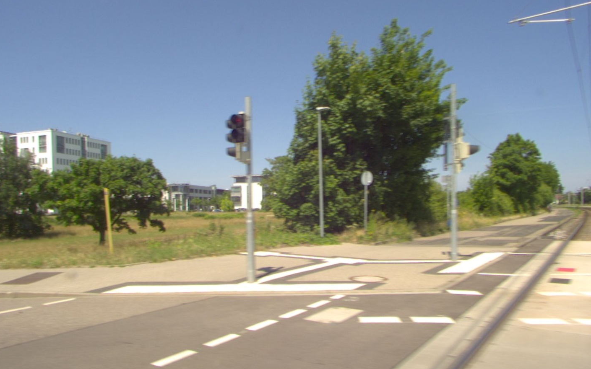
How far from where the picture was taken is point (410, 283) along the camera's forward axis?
7.87m

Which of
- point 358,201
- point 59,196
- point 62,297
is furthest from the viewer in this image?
point 59,196

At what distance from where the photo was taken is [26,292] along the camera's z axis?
24.0 ft

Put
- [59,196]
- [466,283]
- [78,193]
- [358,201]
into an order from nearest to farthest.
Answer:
[466,283], [358,201], [78,193], [59,196]

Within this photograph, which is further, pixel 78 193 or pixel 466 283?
pixel 78 193

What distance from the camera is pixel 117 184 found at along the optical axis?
26738mm

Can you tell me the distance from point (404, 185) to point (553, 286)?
1683 centimetres

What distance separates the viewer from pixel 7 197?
56049 mm

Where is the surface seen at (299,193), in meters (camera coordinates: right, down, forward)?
(0.16, 0.38, 18.16)

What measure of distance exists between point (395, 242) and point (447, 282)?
10917 mm

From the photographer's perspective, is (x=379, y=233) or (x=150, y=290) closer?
(x=150, y=290)

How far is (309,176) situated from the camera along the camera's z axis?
18087mm

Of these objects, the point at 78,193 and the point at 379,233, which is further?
the point at 78,193

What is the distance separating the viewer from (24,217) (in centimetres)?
5393

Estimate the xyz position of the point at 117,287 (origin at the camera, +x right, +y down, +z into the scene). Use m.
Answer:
(-3.47, 1.93, 7.75)

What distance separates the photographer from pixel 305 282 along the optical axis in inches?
317

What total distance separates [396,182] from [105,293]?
17974 mm

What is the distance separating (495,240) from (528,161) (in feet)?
164

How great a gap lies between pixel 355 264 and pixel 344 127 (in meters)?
9.19

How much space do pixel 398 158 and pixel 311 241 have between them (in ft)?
28.6

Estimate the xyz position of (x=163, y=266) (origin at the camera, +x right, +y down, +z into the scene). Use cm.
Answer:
(-325, 193, 990)

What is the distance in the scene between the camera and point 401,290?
7.33 m

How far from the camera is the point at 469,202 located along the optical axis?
4036 centimetres
